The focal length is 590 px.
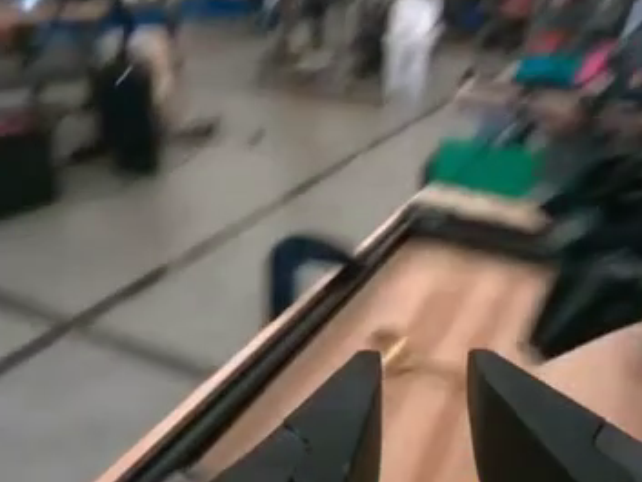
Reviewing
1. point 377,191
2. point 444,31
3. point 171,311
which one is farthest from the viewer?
point 444,31

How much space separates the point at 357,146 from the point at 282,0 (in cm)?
224.0

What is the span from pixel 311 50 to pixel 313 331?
18.461 feet

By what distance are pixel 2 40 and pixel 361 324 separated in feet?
12.685

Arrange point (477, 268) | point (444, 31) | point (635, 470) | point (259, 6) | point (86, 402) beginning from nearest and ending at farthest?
point (635, 470) < point (477, 268) < point (86, 402) < point (444, 31) < point (259, 6)

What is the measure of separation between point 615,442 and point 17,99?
400.0cm

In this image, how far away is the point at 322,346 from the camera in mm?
491

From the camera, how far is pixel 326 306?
53.0 cm

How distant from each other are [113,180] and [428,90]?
313.3 centimetres

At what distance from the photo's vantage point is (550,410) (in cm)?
7.5

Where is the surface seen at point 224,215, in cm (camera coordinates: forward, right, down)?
(303.4, -47.7, -12.4)

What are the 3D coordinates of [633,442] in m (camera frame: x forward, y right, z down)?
(0.065, 0.037, 0.024)

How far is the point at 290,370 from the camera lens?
1.513 ft

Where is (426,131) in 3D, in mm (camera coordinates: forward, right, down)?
(4652, 840, -858)

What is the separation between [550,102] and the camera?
1.597 m

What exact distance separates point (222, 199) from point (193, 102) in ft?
7.103

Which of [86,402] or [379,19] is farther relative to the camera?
[379,19]

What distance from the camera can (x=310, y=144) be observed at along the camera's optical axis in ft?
13.722

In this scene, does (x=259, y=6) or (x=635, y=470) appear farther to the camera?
(x=259, y=6)

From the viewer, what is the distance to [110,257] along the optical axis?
8.469 feet

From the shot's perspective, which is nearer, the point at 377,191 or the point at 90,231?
the point at 90,231

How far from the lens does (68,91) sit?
13.143 feet

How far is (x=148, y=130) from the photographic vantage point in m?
3.550
